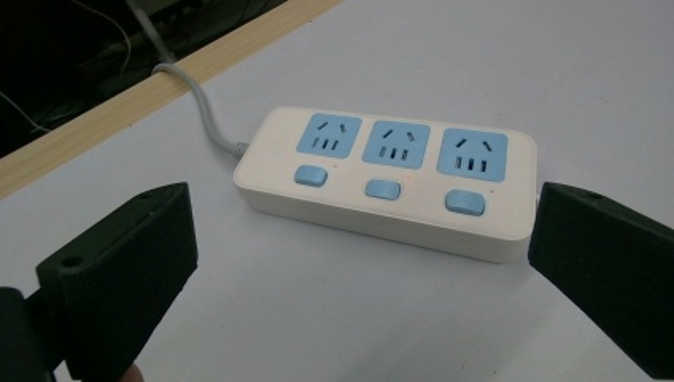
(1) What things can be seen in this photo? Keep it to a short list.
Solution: Power strip, grey cord, table, black gripper jaws
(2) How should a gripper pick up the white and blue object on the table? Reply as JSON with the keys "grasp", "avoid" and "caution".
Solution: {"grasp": "close the jaws on opposite sides of the white casing", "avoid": "pressing the blue switches or pulling on the cord", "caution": "it may be live, so keep anything metal out of the sockets"}
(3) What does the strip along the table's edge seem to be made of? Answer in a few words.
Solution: Light wood or a wood-look material
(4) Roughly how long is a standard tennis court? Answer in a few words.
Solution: About 23.8 metres (78 feet)
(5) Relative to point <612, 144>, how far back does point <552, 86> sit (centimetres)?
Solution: 3.5 cm.
